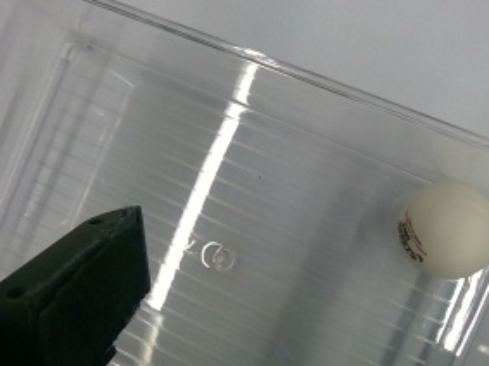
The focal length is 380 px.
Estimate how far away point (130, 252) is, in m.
0.077
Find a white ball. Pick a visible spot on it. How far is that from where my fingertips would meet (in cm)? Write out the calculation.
Where the fingertips would meet: pixel (329, 220), depth: about 11.4 cm
White ball: pixel (448, 220), depth: about 14.4 cm
Ahead = object depth - fingertip depth = 14.4 - 11.4 = 3.0 cm
Right of the fingertips: about 4.9 cm
Down from the fingertips: about 0.2 cm
Total distance = sqrt(ahead^2 + right^2 + down^2) = sqrt(3.0^2 + 4.9^2 + 0.2^2) = 5.7 cm
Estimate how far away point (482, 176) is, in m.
0.183
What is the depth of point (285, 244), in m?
0.193
